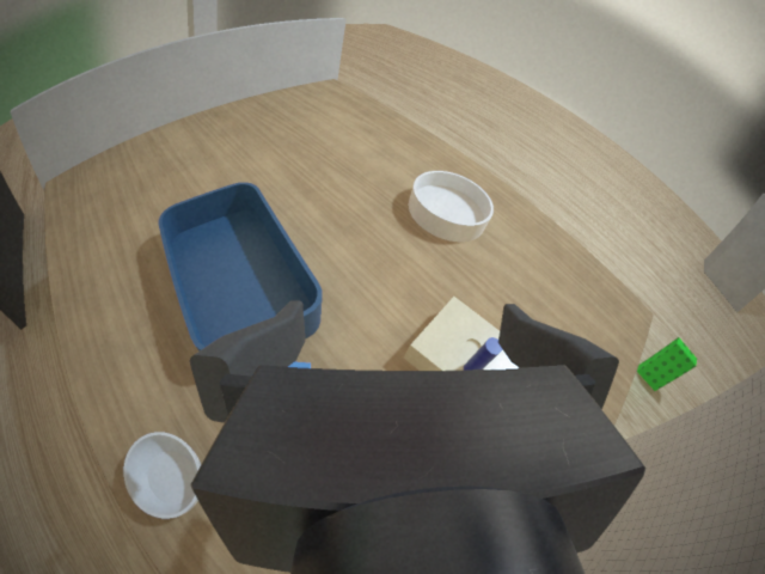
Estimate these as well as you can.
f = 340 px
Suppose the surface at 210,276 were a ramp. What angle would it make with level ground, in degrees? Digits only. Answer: 0
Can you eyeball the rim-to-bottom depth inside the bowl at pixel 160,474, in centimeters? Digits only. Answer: 2.6
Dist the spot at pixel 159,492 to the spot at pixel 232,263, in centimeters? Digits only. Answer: 28.4
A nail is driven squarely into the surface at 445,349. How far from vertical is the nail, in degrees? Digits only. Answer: 0
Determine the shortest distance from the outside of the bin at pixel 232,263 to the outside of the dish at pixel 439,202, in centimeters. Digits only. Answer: 20.5
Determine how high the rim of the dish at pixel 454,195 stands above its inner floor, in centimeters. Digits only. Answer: 2.9
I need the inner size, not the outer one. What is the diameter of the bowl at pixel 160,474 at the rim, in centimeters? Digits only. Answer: 7.5
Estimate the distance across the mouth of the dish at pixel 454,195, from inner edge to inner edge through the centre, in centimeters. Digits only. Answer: 12.6
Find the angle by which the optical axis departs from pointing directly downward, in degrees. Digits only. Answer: 38
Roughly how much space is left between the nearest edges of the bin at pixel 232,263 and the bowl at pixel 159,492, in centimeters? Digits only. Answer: 8.3
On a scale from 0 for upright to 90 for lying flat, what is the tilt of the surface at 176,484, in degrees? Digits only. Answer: 90
